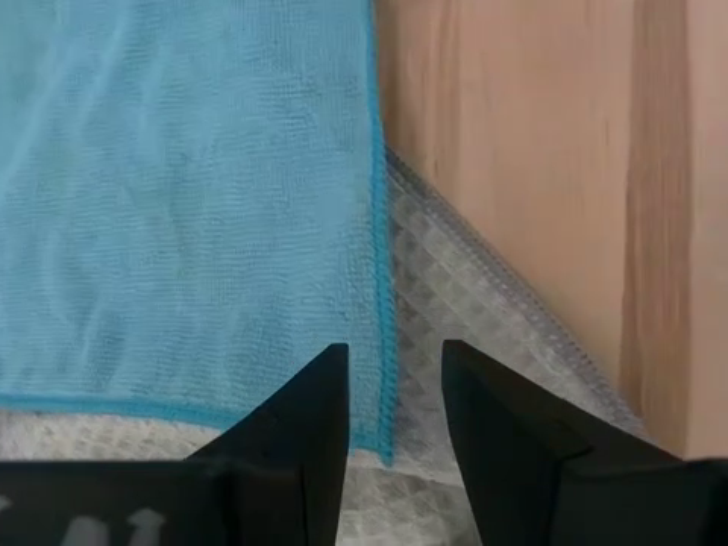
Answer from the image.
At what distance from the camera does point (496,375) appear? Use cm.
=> Around 8.6 cm
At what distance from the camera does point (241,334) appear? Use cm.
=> Around 16.1 cm
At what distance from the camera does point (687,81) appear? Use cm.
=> Around 12.5 cm
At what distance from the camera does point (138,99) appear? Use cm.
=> Around 17.2 cm
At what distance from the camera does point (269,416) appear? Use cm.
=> Around 6.9 cm
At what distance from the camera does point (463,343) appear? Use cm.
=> Around 10.4 cm
